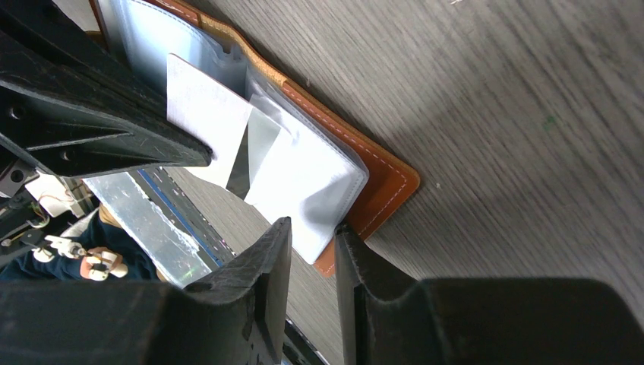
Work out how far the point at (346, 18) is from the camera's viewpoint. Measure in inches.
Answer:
3.6in or so.
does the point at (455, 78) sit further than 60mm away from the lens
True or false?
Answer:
True
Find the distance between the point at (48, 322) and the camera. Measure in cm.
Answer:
About 3.1cm.
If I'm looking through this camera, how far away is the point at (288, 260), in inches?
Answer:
5.7in, roughly.
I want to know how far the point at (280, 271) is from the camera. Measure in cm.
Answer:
Close to 11.4cm.
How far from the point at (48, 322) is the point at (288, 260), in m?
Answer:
Close to 0.116m.
